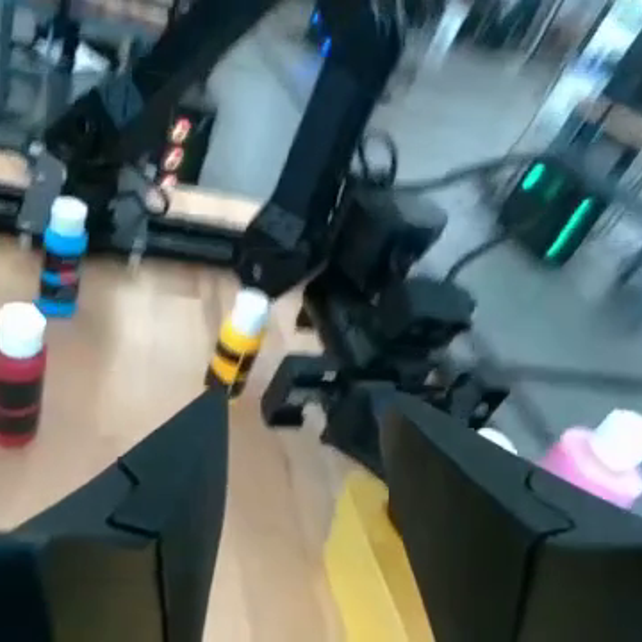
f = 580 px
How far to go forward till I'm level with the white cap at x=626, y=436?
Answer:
169 mm.
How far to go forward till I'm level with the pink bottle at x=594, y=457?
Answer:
173 mm.
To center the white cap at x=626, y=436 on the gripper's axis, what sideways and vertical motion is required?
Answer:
Right: 185 mm; down: 111 mm.
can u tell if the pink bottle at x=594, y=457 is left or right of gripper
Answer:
Right.
